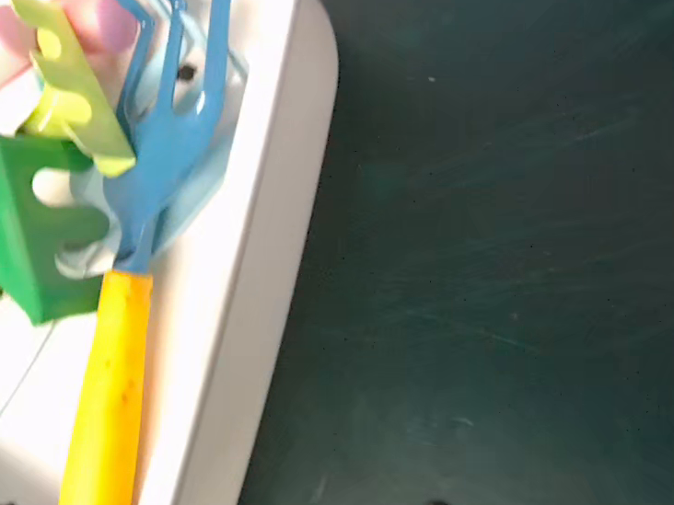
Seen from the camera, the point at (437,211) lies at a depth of 8.0 in.
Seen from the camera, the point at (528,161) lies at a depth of 7.7 in.
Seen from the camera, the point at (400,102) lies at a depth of 8.3 in.
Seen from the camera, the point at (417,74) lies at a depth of 8.3 in.
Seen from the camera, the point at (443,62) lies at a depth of 8.2 in.
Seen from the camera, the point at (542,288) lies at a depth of 7.4 in.
